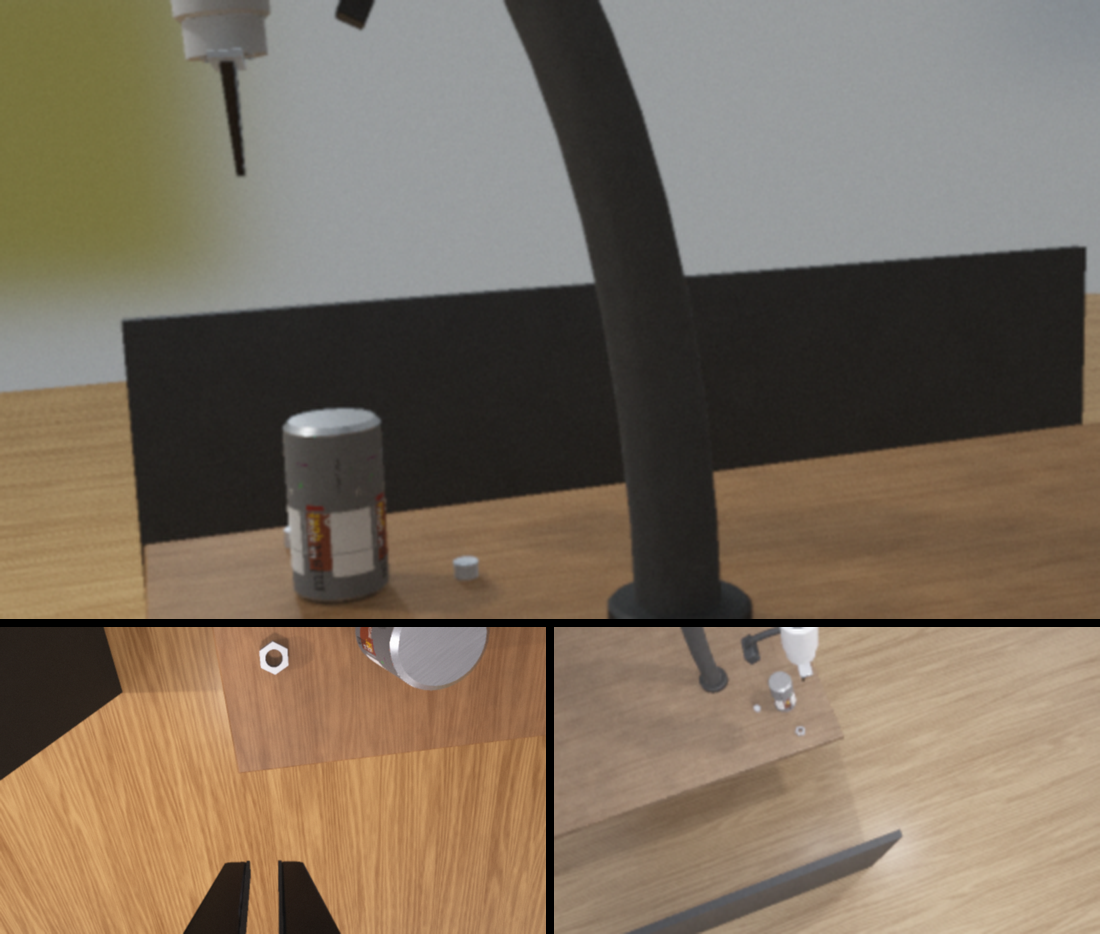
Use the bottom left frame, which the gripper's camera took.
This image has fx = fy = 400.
Quick one: fingertip distance to the can?
Answer: 20.2 centimetres
Quick one: fingertip distance to the nut?
Answer: 27.4 centimetres
